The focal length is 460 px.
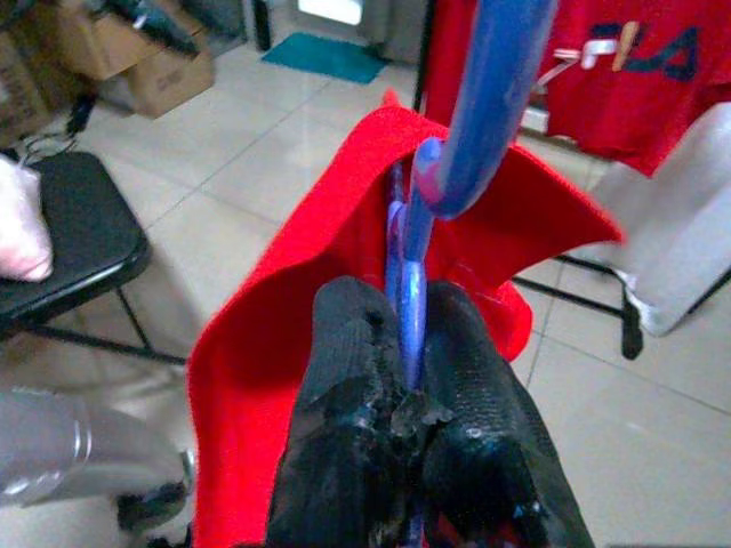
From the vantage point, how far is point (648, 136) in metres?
0.846

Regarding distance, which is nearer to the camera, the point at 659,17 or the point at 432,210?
the point at 432,210

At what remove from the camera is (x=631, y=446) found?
957 mm

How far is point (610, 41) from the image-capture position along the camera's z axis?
33.95 inches

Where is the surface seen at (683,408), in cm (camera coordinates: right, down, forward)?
(70.9, 30.4, 101.8)

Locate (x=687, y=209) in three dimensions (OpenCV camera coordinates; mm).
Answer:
(688, -136, 975)

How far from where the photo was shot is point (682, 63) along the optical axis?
775 mm

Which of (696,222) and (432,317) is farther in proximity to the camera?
(696,222)

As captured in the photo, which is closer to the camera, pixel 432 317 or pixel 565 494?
pixel 565 494

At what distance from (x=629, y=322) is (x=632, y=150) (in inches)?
18.30

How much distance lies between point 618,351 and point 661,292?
17.2 cm

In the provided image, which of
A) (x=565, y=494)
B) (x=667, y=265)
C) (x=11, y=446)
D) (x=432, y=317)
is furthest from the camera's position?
(x=667, y=265)

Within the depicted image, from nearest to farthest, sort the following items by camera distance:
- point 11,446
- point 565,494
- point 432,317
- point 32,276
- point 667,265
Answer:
point 565,494 < point 432,317 < point 11,446 < point 32,276 < point 667,265

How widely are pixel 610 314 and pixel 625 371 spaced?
0.162 meters

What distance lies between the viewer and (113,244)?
0.813 meters

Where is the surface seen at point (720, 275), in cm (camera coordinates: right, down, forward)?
(74.8, 0.6, 96.1)

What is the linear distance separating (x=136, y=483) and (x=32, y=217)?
0.516 m

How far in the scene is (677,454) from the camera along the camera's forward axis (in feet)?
3.117

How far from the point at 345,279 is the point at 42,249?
865mm

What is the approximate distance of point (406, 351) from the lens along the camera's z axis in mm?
73

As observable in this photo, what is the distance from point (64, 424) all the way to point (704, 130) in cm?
113.8

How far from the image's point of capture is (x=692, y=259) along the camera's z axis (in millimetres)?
989

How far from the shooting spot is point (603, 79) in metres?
0.873
